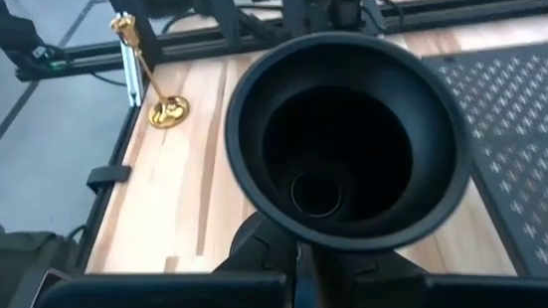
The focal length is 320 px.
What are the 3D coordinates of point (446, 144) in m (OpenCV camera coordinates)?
(0.037, -0.002, 0.069)

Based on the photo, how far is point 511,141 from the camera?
0.24m

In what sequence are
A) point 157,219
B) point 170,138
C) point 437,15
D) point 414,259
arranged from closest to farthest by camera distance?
point 414,259 < point 157,219 < point 170,138 < point 437,15

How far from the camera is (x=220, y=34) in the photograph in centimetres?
61.4

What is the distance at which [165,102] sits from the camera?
1.682 ft

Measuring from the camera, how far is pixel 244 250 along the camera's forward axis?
0.221 ft

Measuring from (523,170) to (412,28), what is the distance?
16.10 inches

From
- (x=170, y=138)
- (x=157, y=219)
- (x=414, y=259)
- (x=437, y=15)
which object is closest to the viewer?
(x=414, y=259)

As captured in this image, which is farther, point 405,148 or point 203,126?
point 203,126

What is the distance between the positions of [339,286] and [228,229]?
33.1 cm

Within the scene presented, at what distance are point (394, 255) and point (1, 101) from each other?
2.83 m

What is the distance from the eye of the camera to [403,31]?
1.839 ft

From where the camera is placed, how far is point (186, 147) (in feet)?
1.55

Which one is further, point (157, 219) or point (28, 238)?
point (28, 238)

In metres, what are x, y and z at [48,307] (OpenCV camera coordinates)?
(-0.025, 0.017, 0.035)

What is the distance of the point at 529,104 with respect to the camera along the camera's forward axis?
261 millimetres

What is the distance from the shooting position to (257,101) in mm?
75

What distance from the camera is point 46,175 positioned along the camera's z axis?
1.68m

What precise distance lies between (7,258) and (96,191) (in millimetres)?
346

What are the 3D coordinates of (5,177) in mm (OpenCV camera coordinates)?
(-1452, 126, 1717)

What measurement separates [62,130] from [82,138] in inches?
7.22

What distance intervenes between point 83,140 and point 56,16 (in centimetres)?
173.6

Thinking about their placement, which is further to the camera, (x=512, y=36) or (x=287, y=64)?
(x=512, y=36)
